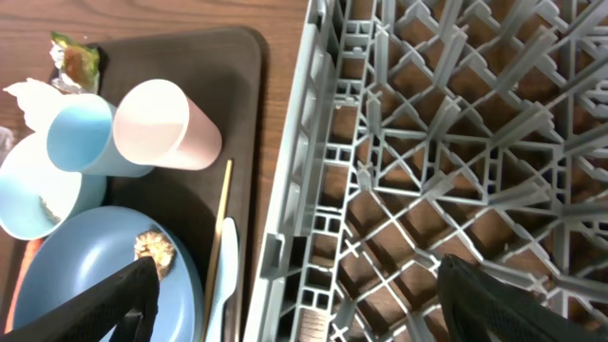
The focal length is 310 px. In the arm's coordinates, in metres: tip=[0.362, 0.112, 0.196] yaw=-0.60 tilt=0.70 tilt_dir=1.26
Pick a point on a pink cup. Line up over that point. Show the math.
Pink cup: at (167, 137)
Going straight down, the gripper lands at: (354, 257)
Error right in the image: about -0.181 m
Error up in the image: about 0.117 m
Image right, in the arm's axes = (cos(yaw), sin(yaw)) = (cos(-0.60), sin(-0.60)) = (0.825, -0.565)
Image up, in the arm's axes = (-sin(yaw), cos(yaw)) = (0.565, 0.825)
Move = error right * image right + error up * image up = -0.181 * (0.825, -0.565) + 0.117 * (0.565, 0.825) = (-0.083, 0.199) m
Target = tip + move = (0.362, 0.112) + (-0.083, 0.199) = (0.279, 0.311) m
Length of the move = sqrt((-0.083)^2 + 0.199^2) = 0.216 m
Already lined up (within 0.02 m)? 0.216 >= 0.02, so no
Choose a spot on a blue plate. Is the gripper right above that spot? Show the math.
Blue plate: at (85, 252)
Going straight down, the gripper lands at: (354, 257)
Error right in the image: about -0.286 m
Error up in the image: about 0.002 m
Image right, in the arm's axes = (cos(yaw), sin(yaw)) = (cos(-0.60), sin(-0.60)) = (0.825, -0.565)
Image up, in the arm's axes = (-sin(yaw), cos(yaw)) = (0.565, 0.825)
Move = error right * image right + error up * image up = -0.286 * (0.825, -0.565) + 0.002 * (0.565, 0.825) = (-0.235, 0.163) m
Target = tip + move = (0.362, 0.112) + (-0.235, 0.163) = (0.127, 0.275) m
Length of the move = sqrt((-0.235)^2 + 0.163^2) = 0.286 m
Lined up (within 0.02 m)? 0.286 >= 0.02, so no
